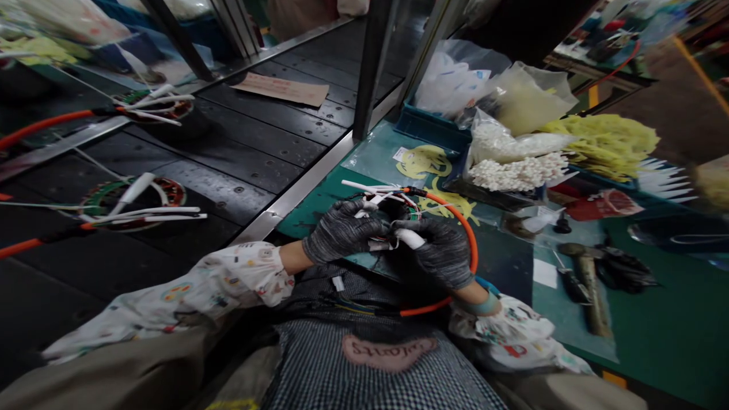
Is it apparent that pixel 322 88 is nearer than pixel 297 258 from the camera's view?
No

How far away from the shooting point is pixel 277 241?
1.328 ft

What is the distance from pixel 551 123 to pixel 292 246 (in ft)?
2.070

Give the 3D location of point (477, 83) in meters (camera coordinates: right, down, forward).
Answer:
(0.234, -0.334, 0.385)

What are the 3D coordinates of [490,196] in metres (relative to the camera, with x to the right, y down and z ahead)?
(0.290, -0.024, 0.424)

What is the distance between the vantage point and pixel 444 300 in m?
0.316

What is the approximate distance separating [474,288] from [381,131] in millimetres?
490

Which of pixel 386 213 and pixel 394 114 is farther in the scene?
pixel 394 114

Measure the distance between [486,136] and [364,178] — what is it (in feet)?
0.797

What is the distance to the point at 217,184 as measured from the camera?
36.4cm

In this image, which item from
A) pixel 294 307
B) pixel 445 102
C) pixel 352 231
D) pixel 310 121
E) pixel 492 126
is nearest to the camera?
pixel 352 231

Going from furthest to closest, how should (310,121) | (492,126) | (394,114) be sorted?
1. (394,114)
2. (310,121)
3. (492,126)

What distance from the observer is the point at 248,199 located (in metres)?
0.355

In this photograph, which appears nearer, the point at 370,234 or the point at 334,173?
the point at 370,234

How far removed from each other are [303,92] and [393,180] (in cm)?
43.2

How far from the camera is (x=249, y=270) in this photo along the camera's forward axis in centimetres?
22.6

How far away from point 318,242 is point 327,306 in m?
0.235

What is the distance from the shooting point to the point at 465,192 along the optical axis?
1.418ft

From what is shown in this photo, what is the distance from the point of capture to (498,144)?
311 millimetres

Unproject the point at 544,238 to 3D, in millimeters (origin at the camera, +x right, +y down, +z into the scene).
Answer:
(411, 101, 421)

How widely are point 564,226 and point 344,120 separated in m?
0.645

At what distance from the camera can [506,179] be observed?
0.324m

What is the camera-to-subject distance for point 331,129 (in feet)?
1.538
